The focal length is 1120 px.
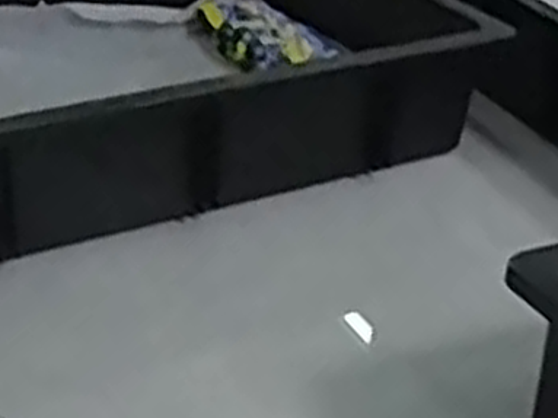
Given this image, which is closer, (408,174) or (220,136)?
(220,136)

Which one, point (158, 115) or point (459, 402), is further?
point (158, 115)

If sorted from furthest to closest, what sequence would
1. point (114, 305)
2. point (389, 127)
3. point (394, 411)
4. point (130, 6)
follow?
point (130, 6), point (389, 127), point (114, 305), point (394, 411)

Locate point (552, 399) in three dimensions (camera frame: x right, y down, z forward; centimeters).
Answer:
(11.8, 8.3, 48.9)

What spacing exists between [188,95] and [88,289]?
119mm

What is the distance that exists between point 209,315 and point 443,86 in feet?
0.768

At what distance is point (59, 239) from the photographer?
2.073 ft

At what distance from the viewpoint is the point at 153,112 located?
1.972 feet

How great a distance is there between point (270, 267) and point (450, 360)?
0.138 meters

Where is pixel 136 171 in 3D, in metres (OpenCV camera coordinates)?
(-0.080, -0.021, 0.623)

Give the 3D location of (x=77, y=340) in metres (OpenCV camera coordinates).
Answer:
(-0.104, 0.068, 0.573)

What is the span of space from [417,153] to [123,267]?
0.774 feet

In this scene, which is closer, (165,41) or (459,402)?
(459,402)

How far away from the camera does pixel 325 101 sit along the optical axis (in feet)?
2.196

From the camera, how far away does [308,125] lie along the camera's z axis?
2.228 ft

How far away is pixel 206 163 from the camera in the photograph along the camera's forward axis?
651mm

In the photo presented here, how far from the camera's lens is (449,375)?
547 millimetres

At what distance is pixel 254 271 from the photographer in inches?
25.50

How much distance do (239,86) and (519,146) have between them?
0.249 m

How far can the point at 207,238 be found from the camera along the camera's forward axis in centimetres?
66.2

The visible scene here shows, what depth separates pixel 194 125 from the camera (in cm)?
62.2

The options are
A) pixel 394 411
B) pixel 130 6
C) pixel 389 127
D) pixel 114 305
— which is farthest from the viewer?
pixel 130 6

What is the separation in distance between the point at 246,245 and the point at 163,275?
59 mm
